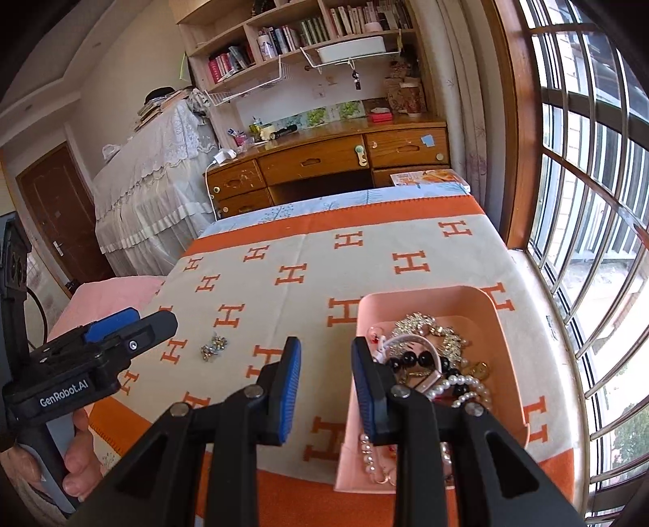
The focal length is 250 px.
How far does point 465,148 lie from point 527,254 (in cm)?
47.4

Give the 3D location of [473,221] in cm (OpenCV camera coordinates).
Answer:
(24.1, -9.4, 34.5)

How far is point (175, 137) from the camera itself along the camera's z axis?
3.408 feet

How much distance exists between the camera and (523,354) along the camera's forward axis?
0.583 ft

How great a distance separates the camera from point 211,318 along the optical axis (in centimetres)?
34.3

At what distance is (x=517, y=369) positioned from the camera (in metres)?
0.17

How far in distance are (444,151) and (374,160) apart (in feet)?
0.97

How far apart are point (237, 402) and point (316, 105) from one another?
5.178 ft

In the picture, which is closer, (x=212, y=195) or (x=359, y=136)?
(x=359, y=136)

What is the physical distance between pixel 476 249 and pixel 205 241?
575 millimetres

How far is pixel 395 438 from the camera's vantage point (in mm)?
64

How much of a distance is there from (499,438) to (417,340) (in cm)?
15.3

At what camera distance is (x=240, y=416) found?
2.54 inches

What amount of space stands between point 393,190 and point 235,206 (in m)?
0.95

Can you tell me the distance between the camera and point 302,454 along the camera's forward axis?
178mm

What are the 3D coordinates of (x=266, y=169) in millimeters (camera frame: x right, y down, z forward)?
(-270, -508, 1042)

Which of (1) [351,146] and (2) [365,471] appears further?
(1) [351,146]

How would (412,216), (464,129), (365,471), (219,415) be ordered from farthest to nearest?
1. (464,129)
2. (412,216)
3. (365,471)
4. (219,415)

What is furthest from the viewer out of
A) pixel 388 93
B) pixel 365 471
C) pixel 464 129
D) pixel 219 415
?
pixel 388 93

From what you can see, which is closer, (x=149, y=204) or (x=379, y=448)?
(x=379, y=448)

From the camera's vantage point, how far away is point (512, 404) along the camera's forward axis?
0.408 feet

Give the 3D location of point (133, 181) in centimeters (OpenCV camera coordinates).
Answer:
(-129.4, -66.3, 120.5)

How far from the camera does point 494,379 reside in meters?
0.16
